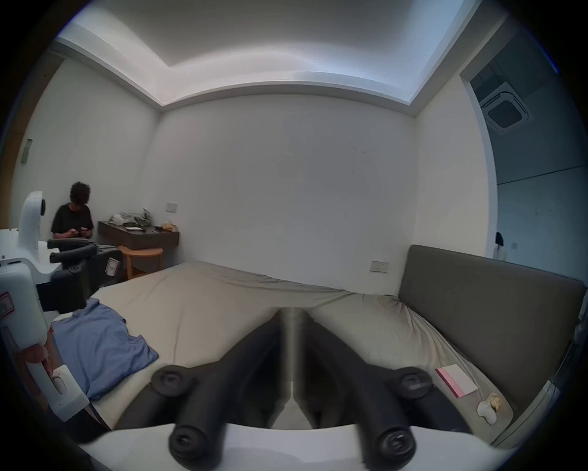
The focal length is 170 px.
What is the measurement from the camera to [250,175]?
4.901ft

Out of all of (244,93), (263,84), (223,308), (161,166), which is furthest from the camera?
(161,166)

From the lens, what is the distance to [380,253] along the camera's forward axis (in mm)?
1400

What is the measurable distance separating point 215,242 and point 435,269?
6.056 feet

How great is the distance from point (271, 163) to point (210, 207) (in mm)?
716

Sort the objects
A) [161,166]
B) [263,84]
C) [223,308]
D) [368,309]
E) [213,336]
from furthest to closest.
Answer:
[161,166]
[263,84]
[368,309]
[223,308]
[213,336]

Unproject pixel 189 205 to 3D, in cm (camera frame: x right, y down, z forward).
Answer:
(-109.1, -31.3, 157.8)

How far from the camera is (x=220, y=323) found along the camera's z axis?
2.310ft

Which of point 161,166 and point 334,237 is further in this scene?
point 161,166

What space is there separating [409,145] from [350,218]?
100.0 centimetres

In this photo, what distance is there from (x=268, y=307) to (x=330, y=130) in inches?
60.86

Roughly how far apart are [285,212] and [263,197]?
0.777 ft

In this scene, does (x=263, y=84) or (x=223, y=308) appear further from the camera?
(x=263, y=84)

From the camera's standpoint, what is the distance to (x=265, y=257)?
4.952 feet

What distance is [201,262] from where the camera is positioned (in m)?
1.525

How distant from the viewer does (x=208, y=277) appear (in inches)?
48.36

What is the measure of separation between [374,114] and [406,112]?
0.385 m

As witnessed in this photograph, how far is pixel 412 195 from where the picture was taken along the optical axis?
52.77 inches

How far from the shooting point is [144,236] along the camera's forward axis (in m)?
1.133

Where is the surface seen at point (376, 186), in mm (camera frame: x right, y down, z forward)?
(727, -432, 1380)

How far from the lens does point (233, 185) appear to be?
151.6 centimetres

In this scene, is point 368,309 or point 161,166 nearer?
point 368,309

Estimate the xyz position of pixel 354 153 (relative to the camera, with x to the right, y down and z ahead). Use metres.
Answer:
(0.543, -0.734, 1.388)
